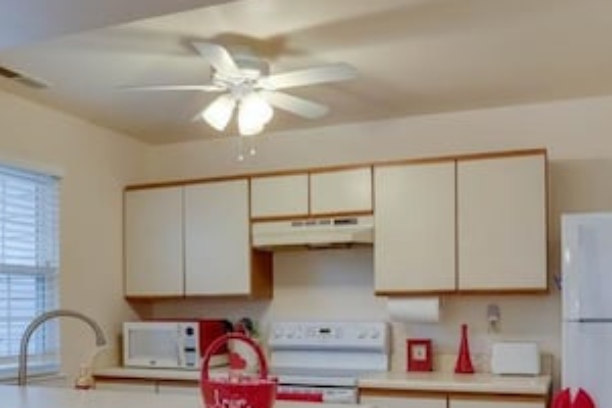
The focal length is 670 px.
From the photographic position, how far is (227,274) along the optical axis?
153 inches

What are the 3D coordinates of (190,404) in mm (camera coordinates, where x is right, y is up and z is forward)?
(-254, -444, 1428)

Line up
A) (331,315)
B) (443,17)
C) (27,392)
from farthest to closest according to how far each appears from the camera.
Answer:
(331,315) > (443,17) > (27,392)

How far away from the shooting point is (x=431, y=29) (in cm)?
267

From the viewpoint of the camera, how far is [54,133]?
3693 millimetres

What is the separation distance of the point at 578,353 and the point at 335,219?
1423 mm

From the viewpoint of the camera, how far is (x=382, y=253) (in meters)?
3.55

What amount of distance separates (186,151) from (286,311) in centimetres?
126

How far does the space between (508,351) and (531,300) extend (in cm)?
34

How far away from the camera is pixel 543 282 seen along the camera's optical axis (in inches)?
127

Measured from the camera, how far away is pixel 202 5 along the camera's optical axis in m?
1.69

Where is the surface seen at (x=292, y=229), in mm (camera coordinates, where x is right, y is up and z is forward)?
(-73, -152, 3699)

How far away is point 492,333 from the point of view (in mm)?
3571

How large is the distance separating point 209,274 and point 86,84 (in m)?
1.26

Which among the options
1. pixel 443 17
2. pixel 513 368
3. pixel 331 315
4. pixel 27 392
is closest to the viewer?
pixel 27 392

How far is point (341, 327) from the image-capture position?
3.76m

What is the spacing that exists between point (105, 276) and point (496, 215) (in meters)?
2.29

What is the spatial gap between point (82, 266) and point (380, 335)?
1739mm

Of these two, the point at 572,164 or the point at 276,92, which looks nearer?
the point at 276,92

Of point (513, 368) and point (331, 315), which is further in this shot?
point (331, 315)

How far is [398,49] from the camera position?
2885mm

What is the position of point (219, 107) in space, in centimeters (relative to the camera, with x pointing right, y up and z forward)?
(-36, 39, 286)

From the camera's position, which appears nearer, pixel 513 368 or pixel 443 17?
pixel 443 17
